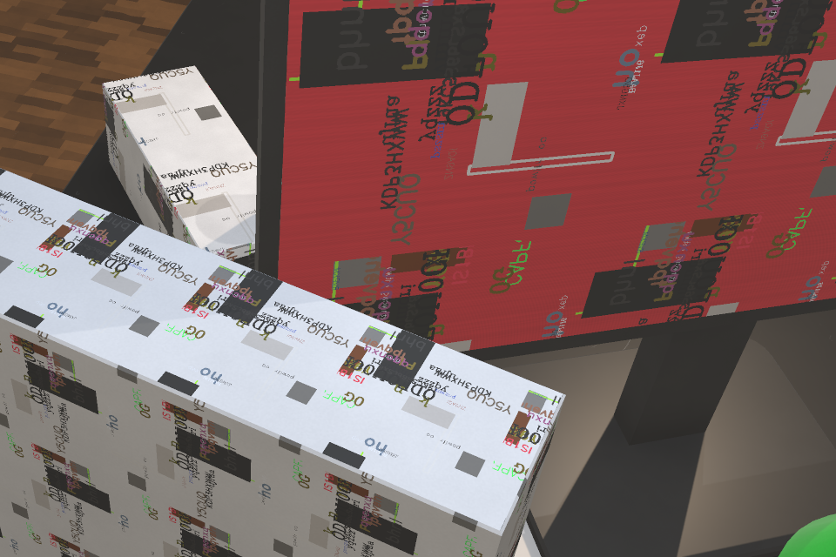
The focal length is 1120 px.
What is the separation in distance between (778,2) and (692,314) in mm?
196

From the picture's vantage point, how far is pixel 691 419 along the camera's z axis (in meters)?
0.711

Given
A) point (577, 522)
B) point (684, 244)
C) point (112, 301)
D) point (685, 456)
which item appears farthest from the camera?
point (685, 456)

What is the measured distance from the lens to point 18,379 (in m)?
0.334

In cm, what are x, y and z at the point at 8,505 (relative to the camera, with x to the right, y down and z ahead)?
(-14.3, 7.9, 38.9)

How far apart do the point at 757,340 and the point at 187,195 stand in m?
0.417

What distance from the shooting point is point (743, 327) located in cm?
65.6

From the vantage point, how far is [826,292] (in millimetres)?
638

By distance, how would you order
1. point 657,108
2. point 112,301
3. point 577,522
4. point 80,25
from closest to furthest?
point 112,301 → point 657,108 → point 577,522 → point 80,25

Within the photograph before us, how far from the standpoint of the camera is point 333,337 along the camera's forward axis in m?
0.325

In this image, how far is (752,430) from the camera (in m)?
0.733

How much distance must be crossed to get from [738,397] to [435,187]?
0.354 m

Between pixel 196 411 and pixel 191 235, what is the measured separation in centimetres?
42.1

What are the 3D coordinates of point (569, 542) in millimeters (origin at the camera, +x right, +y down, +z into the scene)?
(89, 154, 653)

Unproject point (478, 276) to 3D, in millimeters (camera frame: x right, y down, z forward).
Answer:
(29, -1, 542)

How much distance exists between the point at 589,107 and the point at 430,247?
0.097 meters

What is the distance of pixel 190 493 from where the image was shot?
334 mm

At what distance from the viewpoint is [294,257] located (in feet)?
1.633

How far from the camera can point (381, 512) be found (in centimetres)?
29.9

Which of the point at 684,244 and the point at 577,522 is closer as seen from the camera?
the point at 684,244

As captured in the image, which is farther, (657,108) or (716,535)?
(716,535)

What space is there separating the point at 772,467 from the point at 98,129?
1916mm

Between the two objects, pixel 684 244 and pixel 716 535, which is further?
pixel 716 535
